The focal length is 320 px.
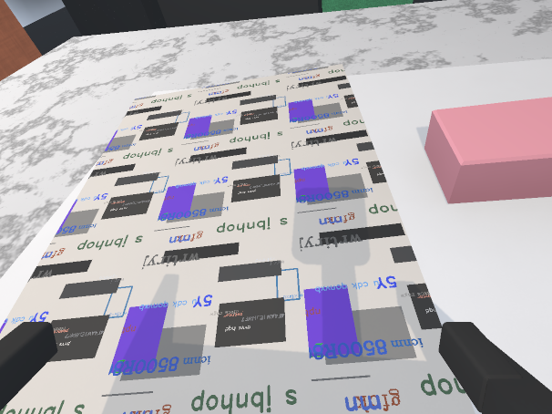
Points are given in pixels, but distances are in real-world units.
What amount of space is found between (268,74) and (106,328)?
0.261m

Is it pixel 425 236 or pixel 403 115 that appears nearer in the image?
pixel 425 236

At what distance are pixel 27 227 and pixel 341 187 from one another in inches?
8.29

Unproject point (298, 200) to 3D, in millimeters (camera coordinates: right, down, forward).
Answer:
(13, -4, 189)

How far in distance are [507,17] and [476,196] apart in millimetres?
271

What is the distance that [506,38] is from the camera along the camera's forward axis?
0.931 ft

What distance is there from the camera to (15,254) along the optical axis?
201mm

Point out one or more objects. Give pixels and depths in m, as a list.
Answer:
- block (503, 150): 0.148 m

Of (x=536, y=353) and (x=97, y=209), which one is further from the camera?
(x=97, y=209)

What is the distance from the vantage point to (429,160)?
0.626 ft

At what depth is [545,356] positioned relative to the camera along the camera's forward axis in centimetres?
11.5

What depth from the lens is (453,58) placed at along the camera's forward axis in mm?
275

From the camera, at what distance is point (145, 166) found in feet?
0.784

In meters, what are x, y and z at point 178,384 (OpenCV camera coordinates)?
(-0.039, 0.072, 0.130)

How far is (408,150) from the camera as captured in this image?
202mm

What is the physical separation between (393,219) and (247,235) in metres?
0.080

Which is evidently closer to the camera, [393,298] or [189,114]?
[393,298]

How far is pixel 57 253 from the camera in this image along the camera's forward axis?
193 millimetres
